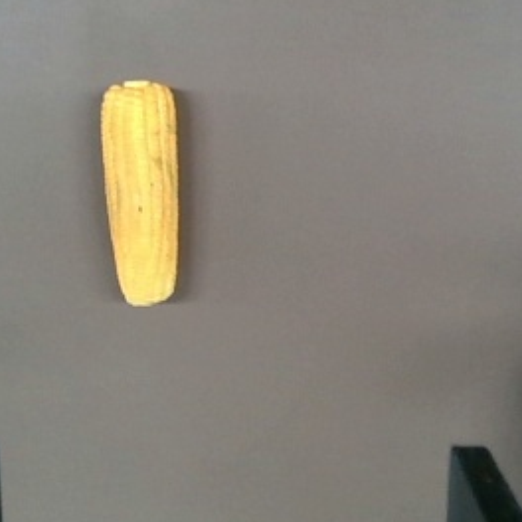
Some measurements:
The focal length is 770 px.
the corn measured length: 15.5 cm
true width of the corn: 4.8 cm
